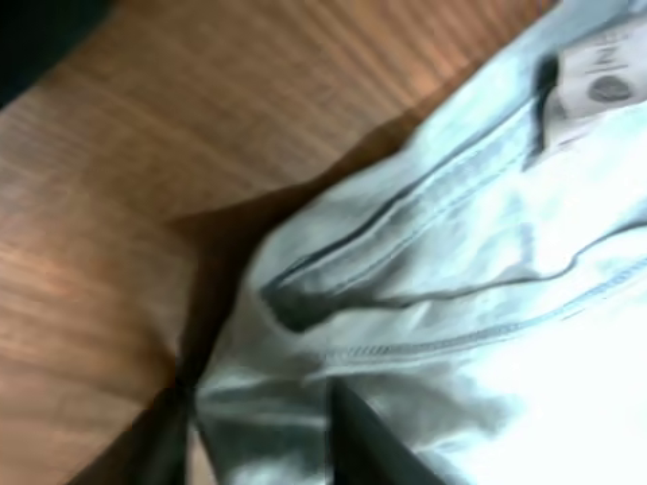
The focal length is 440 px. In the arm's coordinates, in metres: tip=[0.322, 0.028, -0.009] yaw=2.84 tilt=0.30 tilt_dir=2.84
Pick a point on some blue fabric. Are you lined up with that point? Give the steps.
Blue fabric: pixel (262, 438)
Where the gripper would land: (254, 391)
Offset right in the image ≈ 0.001 m
Offset up in the image ≈ -0.014 m
Image right, in the arm's axes = (cos(yaw), sin(yaw)) = (cos(2.84), sin(2.84)) = (-0.955, 0.297)
Image up, in the arm's axes = (-sin(yaw), cos(yaw)) = (-0.297, -0.955)
Move = offset right · image right + offset up · image up = 0.001 · (-0.955, 0.297) + (-0.014) · (-0.297, -0.955) = (0.003, 0.014) m
Goal = tip + move = (0.322, 0.028) + (0.003, 0.014) = (0.325, 0.042) m
Distance to move = √(0.003² + 0.014²) = 0.014 m
Lined up (within 0.02 m)? 0.014 < 0.02, so yes
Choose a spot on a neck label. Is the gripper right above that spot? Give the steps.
Neck label: pixel (592, 81)
Where the gripper would land: (254, 391)
Offset right in the image ≈ 0.062 m
Offset up in the image ≈ 0.064 m
Image right, in the arm's axes = (cos(yaw), sin(yaw)) = (cos(2.84), sin(2.84)) = (-0.955, 0.297)
Image up, in the arm's axes = (-sin(yaw), cos(yaw)) = (-0.297, -0.955)
Move = offset right · image right + offset up · image up = 0.062 · (-0.955, 0.297) + 0.064 · (-0.297, -0.955) = (-0.078, -0.043) m
Goal = tip + move = (0.322, 0.028) + (-0.078, -0.043) = (0.244, -0.015) m
Distance to move = √((-0.078)² + (-0.043)²) = 0.089 m
Lined up (within 0.02 m)? 0.089 ≥ 0.02, so no
